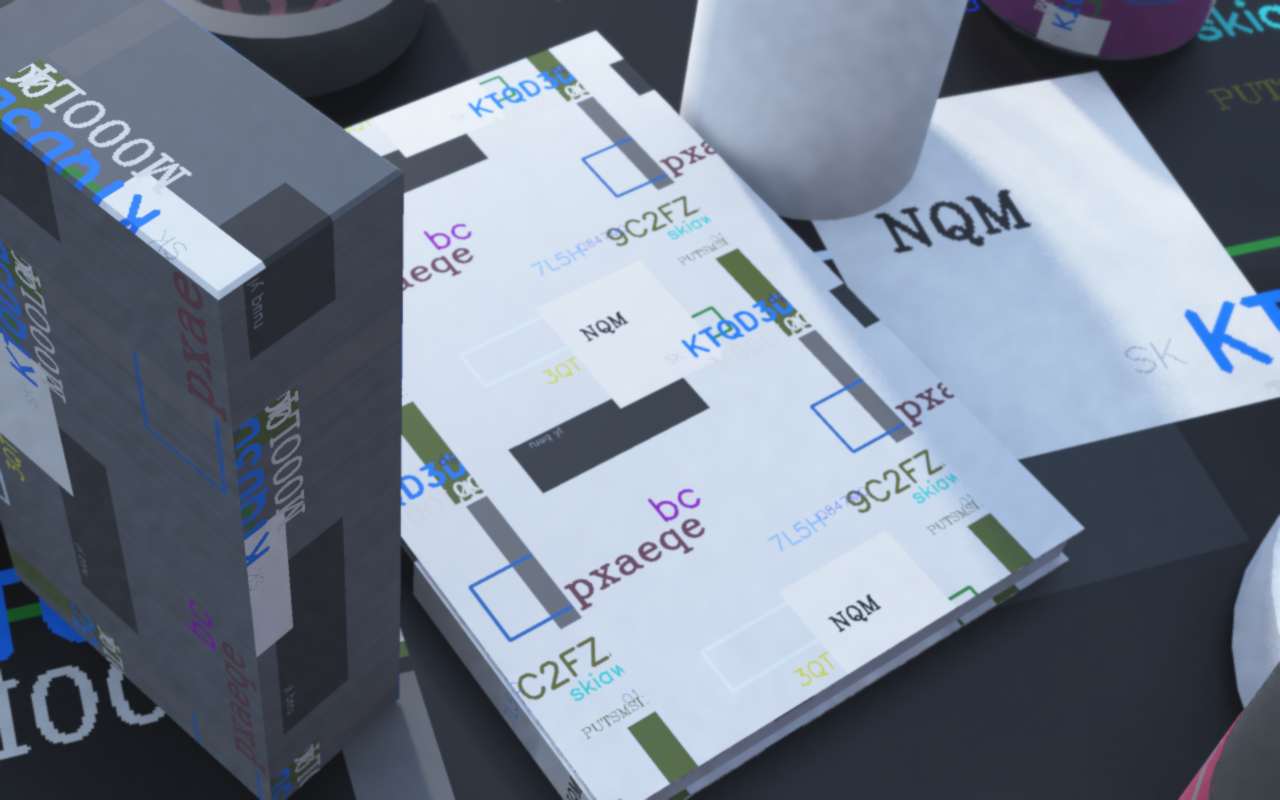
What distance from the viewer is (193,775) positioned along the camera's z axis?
16.62 inches

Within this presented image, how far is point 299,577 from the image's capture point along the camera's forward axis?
0.360 meters

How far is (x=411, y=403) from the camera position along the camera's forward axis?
47.5cm

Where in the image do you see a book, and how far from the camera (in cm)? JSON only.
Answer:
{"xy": [665, 440], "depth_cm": 47.6}

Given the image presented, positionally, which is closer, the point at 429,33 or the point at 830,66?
the point at 830,66

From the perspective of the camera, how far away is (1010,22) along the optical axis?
611 millimetres

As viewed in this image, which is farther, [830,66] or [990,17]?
[990,17]

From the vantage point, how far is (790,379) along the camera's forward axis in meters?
0.493

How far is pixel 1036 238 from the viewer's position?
55.7cm

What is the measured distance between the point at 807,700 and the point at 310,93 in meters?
0.247

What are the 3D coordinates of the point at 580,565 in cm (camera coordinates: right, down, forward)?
(-1.4, 4.0, 45.0)

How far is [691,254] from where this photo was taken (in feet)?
1.699

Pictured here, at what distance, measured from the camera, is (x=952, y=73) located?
1.969ft

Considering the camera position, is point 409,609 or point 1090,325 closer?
point 409,609

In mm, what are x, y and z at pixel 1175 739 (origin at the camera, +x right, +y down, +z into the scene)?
(130, 83, 455)

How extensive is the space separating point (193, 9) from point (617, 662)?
24.2 centimetres

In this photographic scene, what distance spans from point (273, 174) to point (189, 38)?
0.117ft

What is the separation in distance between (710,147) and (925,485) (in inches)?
5.07
